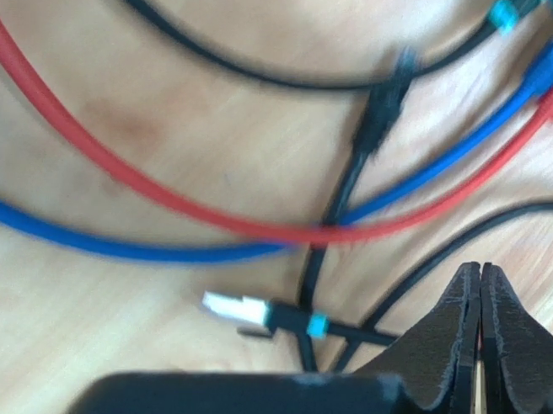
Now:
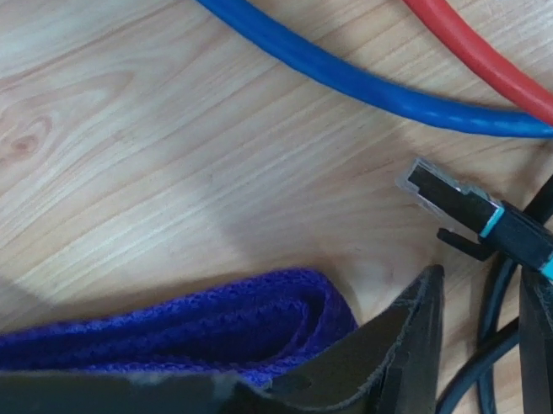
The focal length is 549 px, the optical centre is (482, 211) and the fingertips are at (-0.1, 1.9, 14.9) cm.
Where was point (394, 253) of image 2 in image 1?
[222, 351]
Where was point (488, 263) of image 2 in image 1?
[284, 338]
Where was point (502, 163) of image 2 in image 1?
[272, 272]
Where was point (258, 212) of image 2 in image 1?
[117, 350]
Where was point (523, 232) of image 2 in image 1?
[289, 314]
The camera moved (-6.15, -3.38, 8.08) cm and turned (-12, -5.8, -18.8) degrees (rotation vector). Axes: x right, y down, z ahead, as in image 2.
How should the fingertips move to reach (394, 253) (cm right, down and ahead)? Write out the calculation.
Match in image 1: (222, 351)
Lens distortion: small
With the camera's turn undone = (222, 351) rotated by (12, 5.8, 18.8) degrees = (279, 155)
Disparity in x = 279 - 394 = -115 px
Pixels from centre = 279 - 482 = -203 px
Depth = (focal length · move right - pixels from centre · move ahead) / disparity = (549 · (-6.15) - (-203) · 8.08) / (-115) = (-3376.35 - (-1640.24)) / (-115) = -1736.11 / (-115) = 15.1 cm
Right of the camera = (x - centre x) · depth / focal length = (394 - 482) · 15.1 / 549 = -2.4 cm
Down from the camera = (y - centre y) · depth / focal length = (253 - 211) · 15.1 / 549 = 1.2 cm
From the fingertips = (right, down, depth) - fingertips = (-2.4, 1.2, 15.1) - (-0.1, 1.9, 14.9) = (-2.3, -0.7, 0.2) cm
Between the fingers? maybe
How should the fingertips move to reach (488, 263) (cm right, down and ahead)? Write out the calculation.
Match in image 1: (284, 338)
Lens distortion: small
With the camera's turn undone = (284, 338) rotated by (12, 5.8, 18.8) degrees = (336, 163)
Disparity in x = 336 - 488 = -152 px
Pixels from centre = 336 - 482 = -146 px
Depth = (focal length · move right - pixels from centre · move ahead) / disparity = (549 · (-6.15) - (-146) · 8.08) / (-152) = (-3376.35 - (-1179.68)) / (-152) = -2196.67 / (-152) = 14.5 cm
Right of the camera = (x - centre x) · depth / focal length = (488 - 482) · 14.5 / 549 = 0.2 cm
Down from the camera = (y - centre y) · depth / focal length = (263 - 211) · 14.5 / 549 = 1.4 cm
From the fingertips = (right, down, depth) - fingertips = (0.2, 1.4, 14.5) - (-0.1, 1.9, 14.9) = (0.3, -0.5, -0.4) cm
Between the fingers? yes
